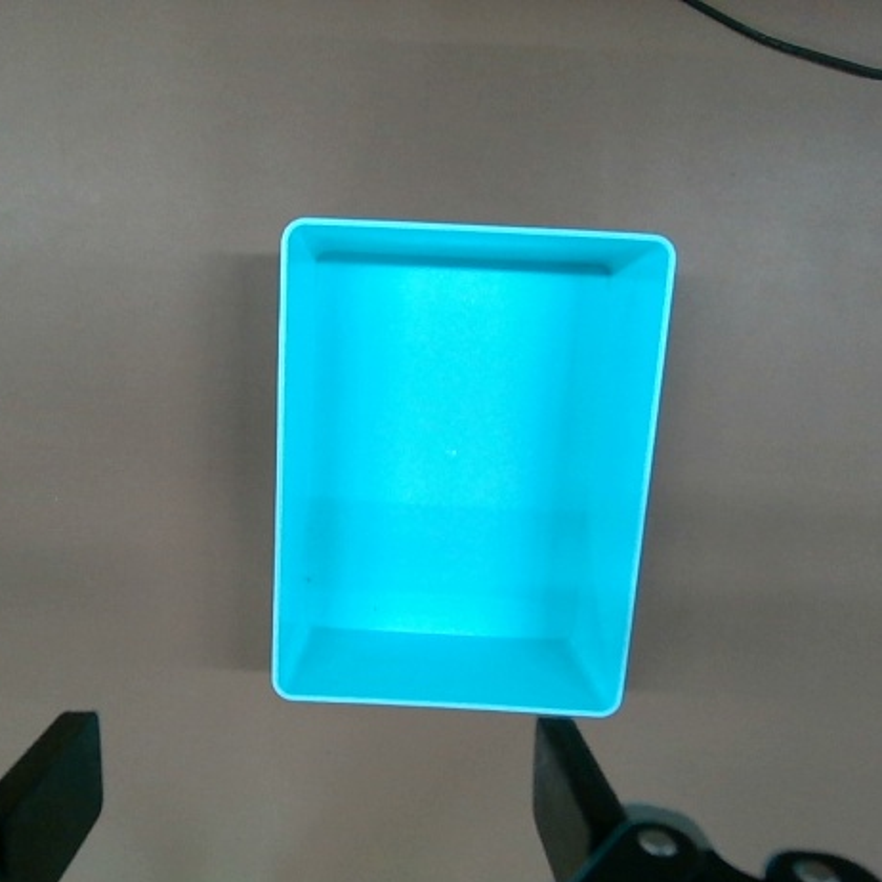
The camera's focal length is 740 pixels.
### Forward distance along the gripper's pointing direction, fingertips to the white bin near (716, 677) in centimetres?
I can't see the white bin here.

